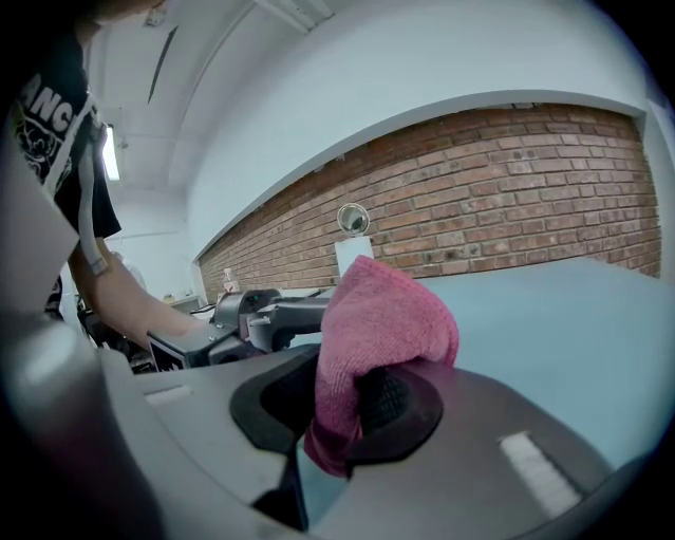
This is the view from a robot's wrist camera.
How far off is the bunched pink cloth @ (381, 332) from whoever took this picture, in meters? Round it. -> about 0.08 m
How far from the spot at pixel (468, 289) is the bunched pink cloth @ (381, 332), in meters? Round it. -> about 0.47 m
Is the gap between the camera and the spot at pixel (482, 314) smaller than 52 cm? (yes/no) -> yes
